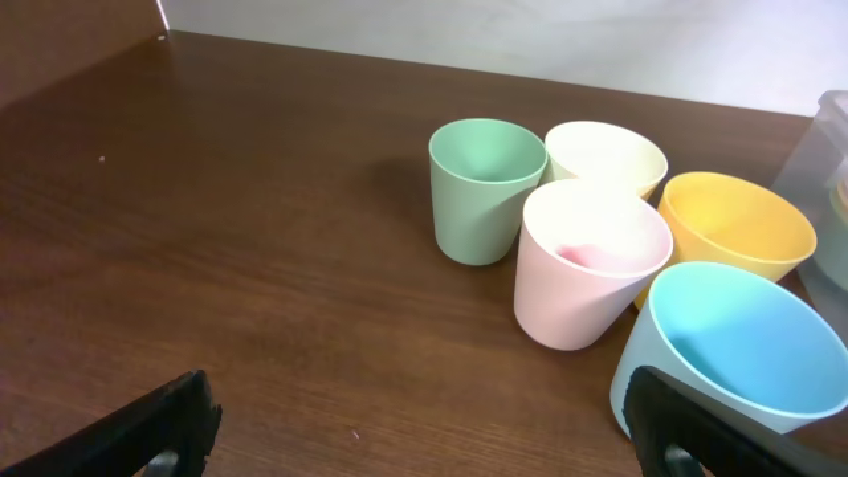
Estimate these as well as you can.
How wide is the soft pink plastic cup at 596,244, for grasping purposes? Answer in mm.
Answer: roughly 99 mm
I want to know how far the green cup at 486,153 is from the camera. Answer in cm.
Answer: roughly 31.1 cm
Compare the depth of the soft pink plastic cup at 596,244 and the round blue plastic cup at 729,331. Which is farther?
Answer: the soft pink plastic cup
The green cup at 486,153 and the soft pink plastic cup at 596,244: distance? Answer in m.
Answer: roughly 0.100 m
